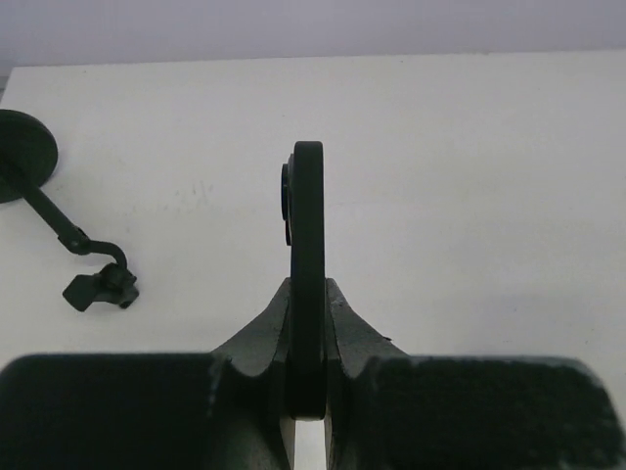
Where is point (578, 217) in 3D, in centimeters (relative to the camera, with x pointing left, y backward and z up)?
(-32.1, -46.2, 2.8)

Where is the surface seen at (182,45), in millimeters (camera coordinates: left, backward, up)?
(187, -536, 275)

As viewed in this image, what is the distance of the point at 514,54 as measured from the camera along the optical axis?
1.916 ft

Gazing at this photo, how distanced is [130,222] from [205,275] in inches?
4.46

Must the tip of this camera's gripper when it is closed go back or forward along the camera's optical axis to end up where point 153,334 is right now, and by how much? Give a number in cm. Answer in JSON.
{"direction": "forward", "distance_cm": 23.6}

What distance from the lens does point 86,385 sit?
33 mm

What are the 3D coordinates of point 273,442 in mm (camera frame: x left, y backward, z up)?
(7, -66, -35)

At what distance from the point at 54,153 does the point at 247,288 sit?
0.278 m

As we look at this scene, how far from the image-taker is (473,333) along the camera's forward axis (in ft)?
1.304

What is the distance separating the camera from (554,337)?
39.8cm

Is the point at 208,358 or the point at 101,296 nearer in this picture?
the point at 208,358

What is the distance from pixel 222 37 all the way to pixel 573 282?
544mm

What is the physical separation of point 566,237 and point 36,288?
59.8 cm

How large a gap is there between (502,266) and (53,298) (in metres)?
0.488

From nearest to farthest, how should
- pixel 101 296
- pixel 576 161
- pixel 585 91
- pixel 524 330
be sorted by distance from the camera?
pixel 101 296, pixel 524 330, pixel 576 161, pixel 585 91

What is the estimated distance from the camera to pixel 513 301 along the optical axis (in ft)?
1.359

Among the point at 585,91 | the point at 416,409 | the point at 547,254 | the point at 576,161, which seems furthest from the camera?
the point at 585,91

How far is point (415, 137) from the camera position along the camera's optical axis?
507 millimetres

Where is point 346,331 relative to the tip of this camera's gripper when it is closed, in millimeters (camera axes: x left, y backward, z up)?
(-9, 58, -4)

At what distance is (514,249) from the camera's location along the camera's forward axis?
17.38 inches

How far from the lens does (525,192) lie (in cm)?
47.6

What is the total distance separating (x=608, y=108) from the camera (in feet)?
1.782

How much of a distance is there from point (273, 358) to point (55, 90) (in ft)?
2.016

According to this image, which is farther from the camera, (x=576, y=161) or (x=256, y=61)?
(x=256, y=61)

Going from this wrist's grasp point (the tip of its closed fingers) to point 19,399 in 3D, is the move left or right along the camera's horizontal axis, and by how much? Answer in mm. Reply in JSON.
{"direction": "left", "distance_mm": 23}

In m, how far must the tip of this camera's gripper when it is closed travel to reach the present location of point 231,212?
0.318
